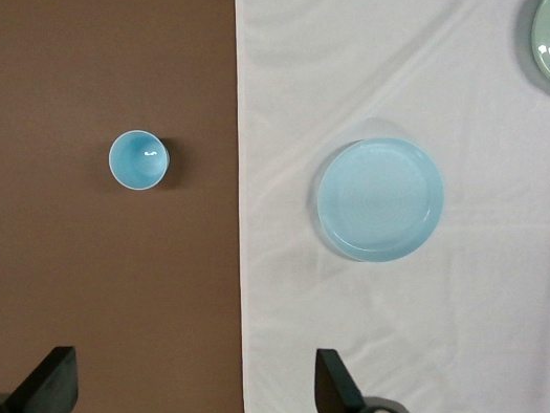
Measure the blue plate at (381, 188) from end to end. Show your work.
Real span ≈ 18.6 cm
Edges: (317, 200), (443, 200)
Span in the image = 443 - 317 = 126 px
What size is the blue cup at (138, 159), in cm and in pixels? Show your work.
Real span ≈ 8.7 cm
Edges: (117, 138), (159, 180)
Span in the image = sqrt((159 - 117)^2 + (180 - 138)^2) = 59 px
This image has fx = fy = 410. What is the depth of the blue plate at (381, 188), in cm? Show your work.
Distance from the camera = focal length * real span / span in the image = 410 * 18.6 / 126 = 60.5 cm
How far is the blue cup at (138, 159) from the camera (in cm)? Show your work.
Distance from the camera = focal length * real span / span in the image = 410 * 8.7 / 59 = 60.5 cm
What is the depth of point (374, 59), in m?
0.576
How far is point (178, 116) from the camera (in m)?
0.594
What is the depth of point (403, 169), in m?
0.595
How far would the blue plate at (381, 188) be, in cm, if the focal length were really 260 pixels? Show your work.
Distance from the camera = focal length * real span / span in the image = 260 * 18.6 / 126 = 38.4 cm
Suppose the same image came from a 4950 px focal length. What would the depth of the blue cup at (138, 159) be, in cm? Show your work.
Distance from the camera = focal length * real span / span in the image = 4950 * 8.7 / 59 = 729.9 cm
